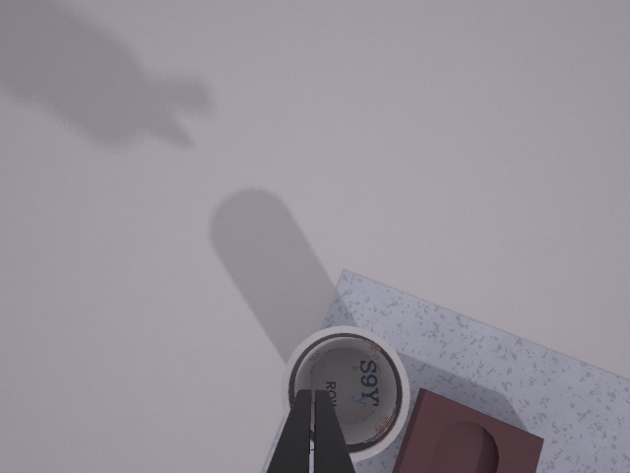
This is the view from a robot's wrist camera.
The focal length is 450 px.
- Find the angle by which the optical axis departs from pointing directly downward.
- roughly 17°
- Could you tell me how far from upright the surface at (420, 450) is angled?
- roughly 90°
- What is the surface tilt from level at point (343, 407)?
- roughly 0°
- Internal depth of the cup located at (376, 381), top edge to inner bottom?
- roughly 0.080 m
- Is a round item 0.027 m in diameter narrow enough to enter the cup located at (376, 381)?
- yes
